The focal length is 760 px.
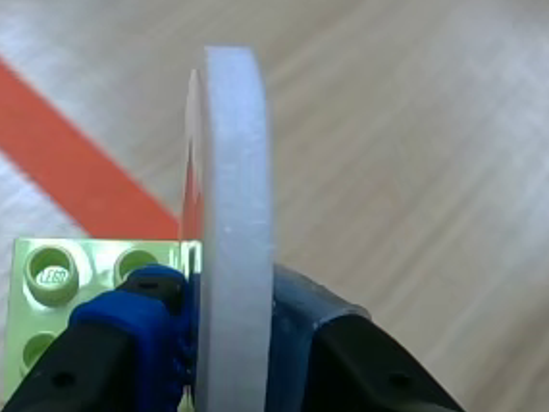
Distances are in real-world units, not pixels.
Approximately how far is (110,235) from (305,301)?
77 millimetres

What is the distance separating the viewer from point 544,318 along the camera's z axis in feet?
0.682

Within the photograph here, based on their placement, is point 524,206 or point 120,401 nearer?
point 120,401

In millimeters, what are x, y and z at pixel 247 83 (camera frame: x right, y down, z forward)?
(-5, -19, 122)

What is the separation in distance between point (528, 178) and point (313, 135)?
61mm

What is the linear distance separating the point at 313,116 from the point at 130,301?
0.345ft

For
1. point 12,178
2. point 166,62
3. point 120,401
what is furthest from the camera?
point 166,62

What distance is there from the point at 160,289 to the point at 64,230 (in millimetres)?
61

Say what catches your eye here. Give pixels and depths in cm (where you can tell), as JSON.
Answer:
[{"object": "disc", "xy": [228, 235], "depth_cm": 11.0}, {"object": "light green studded brick", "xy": [72, 289]}]

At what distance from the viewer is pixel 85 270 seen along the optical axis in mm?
171

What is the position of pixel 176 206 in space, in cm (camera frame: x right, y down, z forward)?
(-2.6, 0.0, 20.2)

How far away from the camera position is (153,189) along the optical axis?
0.665 ft

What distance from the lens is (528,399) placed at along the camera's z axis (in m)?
0.198

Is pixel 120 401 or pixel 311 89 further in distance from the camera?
pixel 311 89

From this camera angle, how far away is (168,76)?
8.59 inches

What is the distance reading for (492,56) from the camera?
0.241 meters

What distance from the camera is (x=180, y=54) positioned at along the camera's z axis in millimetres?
222

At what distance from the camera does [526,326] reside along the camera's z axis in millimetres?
206
